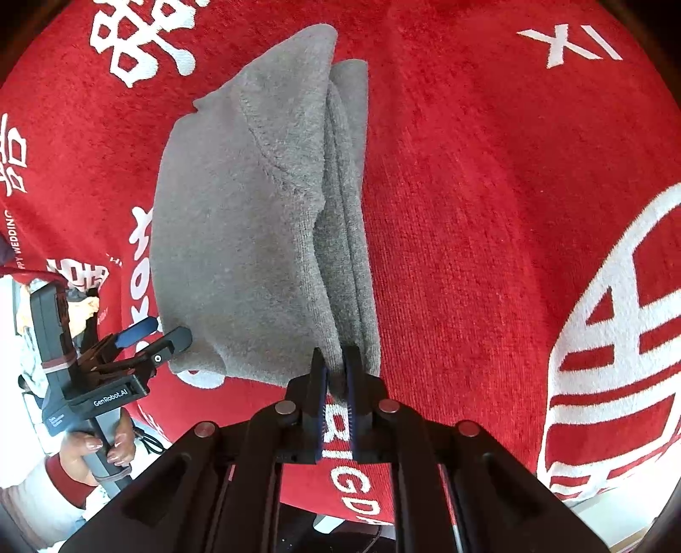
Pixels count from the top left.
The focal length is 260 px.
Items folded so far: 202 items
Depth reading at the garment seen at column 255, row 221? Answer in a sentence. The distance between the lens and the garment seen at column 255, row 221 is 15.7 centimetres.
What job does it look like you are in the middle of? It looks like I am folding or handling a piece of soft fabric with a gripper.
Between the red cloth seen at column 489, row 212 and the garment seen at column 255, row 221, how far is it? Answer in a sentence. The garment seen at column 255, row 221 and the red cloth seen at column 489, row 212 sit about 14.1 centimetres from each other.
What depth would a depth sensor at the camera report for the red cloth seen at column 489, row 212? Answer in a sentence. From the viewpoint of this photo, the red cloth seen at column 489, row 212 is 12.5 centimetres away.
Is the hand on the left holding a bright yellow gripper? No, the gripper is mostly black.
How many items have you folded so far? 202 items
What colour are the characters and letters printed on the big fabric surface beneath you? The characters and letters are white.
